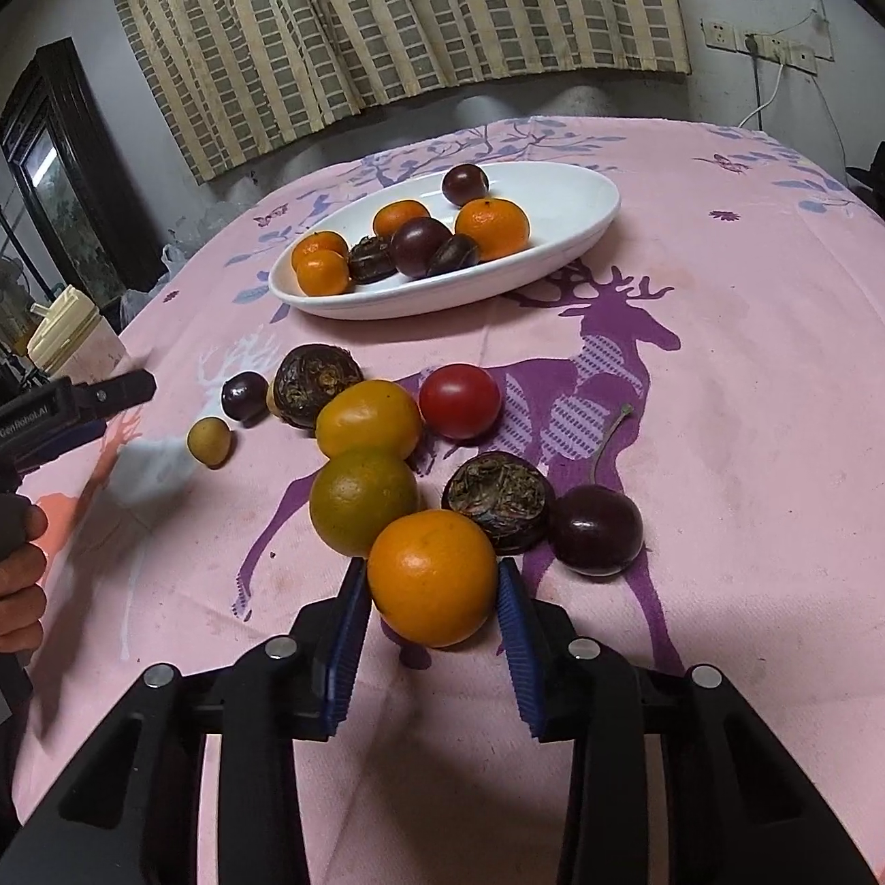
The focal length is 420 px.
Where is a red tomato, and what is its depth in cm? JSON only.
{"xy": [459, 400], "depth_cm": 15.5}
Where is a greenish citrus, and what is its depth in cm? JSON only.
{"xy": [362, 501], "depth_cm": 12.7}
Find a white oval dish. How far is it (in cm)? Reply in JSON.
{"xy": [575, 205], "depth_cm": 25.7}
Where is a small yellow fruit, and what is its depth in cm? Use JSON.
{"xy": [209, 441], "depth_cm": 20.1}
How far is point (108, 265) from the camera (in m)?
1.133
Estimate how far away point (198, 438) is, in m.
0.201
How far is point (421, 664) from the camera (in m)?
0.121
